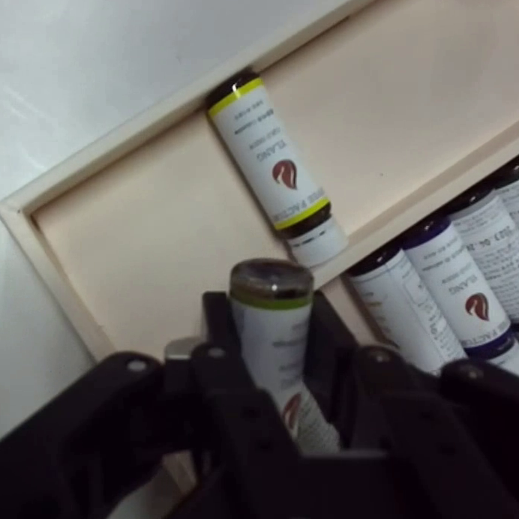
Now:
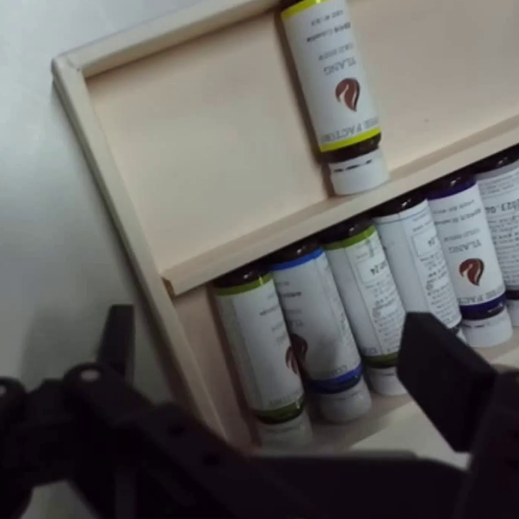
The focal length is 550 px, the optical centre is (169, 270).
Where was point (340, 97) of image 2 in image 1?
[278, 179]
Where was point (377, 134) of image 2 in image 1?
[326, 204]
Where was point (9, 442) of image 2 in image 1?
on the gripper
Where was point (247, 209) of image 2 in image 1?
hidden
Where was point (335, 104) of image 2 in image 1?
[276, 186]
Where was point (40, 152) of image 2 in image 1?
[7, 288]
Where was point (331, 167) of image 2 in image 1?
[289, 243]
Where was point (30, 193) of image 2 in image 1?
[4, 328]
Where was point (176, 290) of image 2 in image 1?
hidden
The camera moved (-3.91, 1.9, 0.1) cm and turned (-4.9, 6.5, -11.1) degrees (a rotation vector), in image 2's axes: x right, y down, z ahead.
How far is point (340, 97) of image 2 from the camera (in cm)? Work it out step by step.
Same point in image 1: (278, 179)
Lens distortion: small
With the camera's turn undone = (278, 179) rotated by (4.9, -6.5, 11.1) degrees = (236, 149)
Parallax in x = 236 - 340 = -104 px
Pixels from centre = 236 - 169 = 67 px
Depth = (focal length * move right - pixels from centre * move ahead) / parallax = (550 * (-3.91) - 67 * 0.1) / (-104) = (-2150.5 - 6.7) / (-104) = -2157.2 / (-104) = 20.7 cm
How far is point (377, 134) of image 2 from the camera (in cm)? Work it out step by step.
Same point in image 1: (326, 204)
Lens distortion: small
With the camera's turn undone = (326, 204) rotated by (4.9, -6.5, 11.1) degrees = (276, 184)
Parallax in x = 276 - 377 = -101 px
Pixels from centre = 276 - 169 = 107 px
Depth = (focal length * move right - pixels from centre * move ahead) / parallax = (550 * (-3.91) - 107 * 0.1) / (-101) = (-2150.5 - 10.7) / (-101) = -2161.2 / (-101) = 21.4 cm
